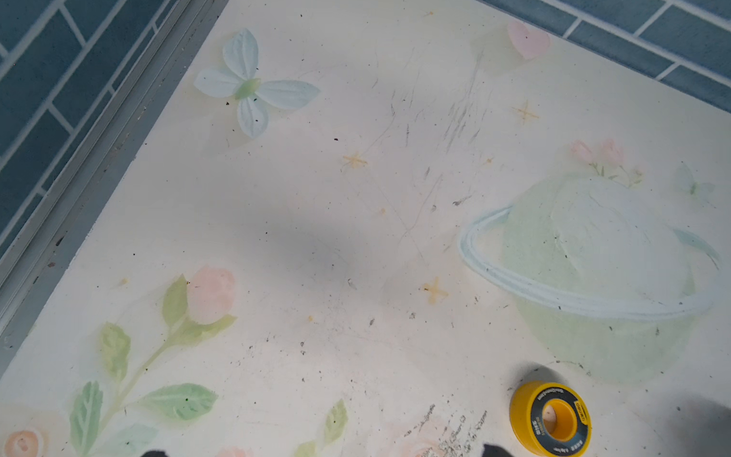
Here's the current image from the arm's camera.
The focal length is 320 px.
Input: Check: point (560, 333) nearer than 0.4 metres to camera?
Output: Yes
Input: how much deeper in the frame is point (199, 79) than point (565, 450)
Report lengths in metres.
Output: Around 0.062 metres, I think.
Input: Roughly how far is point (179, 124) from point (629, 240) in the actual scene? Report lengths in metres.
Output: Somewhere around 0.454 metres.
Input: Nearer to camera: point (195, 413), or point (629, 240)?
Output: Point (195, 413), it seems.
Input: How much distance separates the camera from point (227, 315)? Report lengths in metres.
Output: Around 0.245 metres.
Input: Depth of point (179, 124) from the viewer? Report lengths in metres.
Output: Around 0.295 metres.
